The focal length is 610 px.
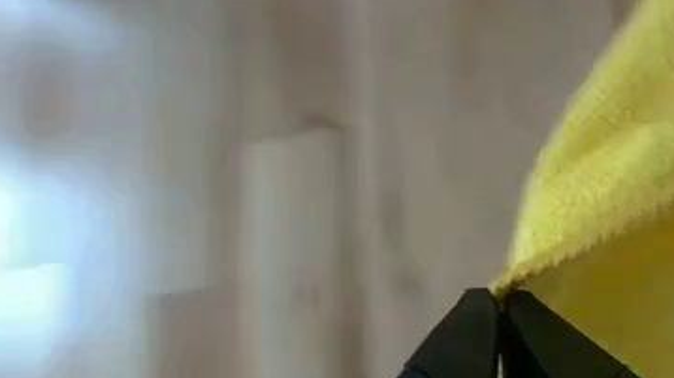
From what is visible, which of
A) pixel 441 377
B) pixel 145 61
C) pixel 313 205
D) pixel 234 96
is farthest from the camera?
pixel 145 61

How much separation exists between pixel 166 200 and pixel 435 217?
0.338 ft

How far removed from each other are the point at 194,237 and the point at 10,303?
0.087 metres

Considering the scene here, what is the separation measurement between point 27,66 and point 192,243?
12.3cm

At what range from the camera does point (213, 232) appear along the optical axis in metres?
0.220

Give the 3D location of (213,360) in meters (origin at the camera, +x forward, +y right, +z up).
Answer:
(0.208, -0.039, -0.056)

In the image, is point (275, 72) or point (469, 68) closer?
point (469, 68)

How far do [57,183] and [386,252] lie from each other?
145 millimetres

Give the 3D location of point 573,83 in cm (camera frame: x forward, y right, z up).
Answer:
(17.2, 7.0, 3.1)

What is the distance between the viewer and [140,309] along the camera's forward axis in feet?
0.745

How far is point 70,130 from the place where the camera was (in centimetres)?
26.5

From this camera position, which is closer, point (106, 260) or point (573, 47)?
point (573, 47)

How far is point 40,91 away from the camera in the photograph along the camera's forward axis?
0.278 meters

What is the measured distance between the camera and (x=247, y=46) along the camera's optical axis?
233 millimetres

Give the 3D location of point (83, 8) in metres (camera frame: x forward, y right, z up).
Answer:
(0.279, -0.103, 0.075)

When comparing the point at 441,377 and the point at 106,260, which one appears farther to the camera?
the point at 106,260

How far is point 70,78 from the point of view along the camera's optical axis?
0.272m

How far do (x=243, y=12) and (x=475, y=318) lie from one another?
0.181 meters

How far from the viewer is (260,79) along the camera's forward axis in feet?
0.744

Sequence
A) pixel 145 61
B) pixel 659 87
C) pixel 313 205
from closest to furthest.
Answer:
pixel 659 87, pixel 313 205, pixel 145 61

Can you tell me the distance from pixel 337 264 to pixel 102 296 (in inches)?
3.74

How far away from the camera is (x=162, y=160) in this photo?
0.783ft

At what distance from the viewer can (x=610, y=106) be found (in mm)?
156
